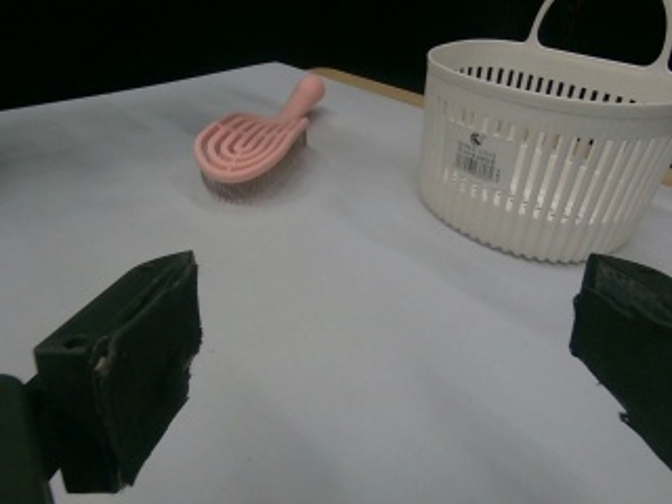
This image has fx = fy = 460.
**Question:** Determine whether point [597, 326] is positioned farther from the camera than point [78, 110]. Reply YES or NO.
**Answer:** NO.

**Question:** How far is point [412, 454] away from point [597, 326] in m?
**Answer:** 0.113 meters.

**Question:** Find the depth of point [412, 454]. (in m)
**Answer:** 0.177 meters.

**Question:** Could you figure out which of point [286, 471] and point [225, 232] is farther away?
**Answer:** Point [225, 232].

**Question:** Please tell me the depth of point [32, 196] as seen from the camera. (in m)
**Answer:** 0.341 meters.

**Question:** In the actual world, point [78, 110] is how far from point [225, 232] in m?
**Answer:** 0.316 meters.

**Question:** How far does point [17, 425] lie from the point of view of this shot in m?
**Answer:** 0.053 meters.

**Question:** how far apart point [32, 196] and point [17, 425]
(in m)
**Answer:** 0.350 meters.

